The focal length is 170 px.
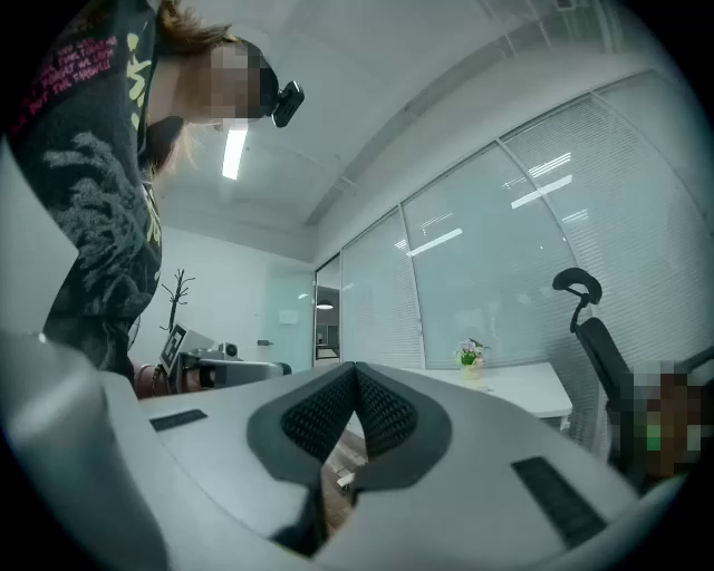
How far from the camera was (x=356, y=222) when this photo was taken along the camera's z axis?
6.838 ft

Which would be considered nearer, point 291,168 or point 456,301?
point 456,301

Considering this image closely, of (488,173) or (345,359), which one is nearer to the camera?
(488,173)

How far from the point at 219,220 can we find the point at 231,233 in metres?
0.330

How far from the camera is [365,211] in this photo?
196.7 centimetres

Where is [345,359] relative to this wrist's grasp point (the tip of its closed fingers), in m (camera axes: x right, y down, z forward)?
(-0.107, 0.857, 1.696)

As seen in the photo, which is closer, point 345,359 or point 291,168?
point 345,359

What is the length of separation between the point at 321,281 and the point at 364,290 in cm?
129.8

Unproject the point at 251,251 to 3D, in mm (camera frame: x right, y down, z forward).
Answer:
(-1651, -453, 2410)

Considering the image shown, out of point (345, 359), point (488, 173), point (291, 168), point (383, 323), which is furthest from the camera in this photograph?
point (291, 168)

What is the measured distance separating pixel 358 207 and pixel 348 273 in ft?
2.873

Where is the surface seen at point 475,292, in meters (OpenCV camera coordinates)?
(0.747, 0.080, 0.908)

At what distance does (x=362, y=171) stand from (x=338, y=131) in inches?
27.60

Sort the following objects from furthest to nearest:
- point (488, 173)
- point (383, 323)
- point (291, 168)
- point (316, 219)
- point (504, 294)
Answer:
point (316, 219) > point (291, 168) > point (383, 323) > point (488, 173) > point (504, 294)

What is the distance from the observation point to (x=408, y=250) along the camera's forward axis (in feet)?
4.536

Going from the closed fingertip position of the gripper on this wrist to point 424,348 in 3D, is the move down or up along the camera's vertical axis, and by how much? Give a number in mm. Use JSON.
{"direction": "down", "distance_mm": 448}

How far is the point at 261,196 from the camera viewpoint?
2.434m

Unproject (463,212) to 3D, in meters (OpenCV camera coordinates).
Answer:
(0.771, -0.481, 1.028)

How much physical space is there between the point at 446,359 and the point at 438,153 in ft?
5.488

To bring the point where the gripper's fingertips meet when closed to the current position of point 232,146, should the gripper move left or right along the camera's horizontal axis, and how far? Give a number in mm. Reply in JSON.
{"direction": "left", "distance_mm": 1179}

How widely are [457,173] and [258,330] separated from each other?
9.549ft

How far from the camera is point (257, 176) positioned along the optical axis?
2069mm

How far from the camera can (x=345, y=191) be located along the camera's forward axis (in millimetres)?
2399

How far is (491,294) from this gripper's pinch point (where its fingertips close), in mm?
1086

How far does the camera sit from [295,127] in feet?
4.865

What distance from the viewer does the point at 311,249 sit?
307.5 centimetres

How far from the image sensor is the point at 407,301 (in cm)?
131.2
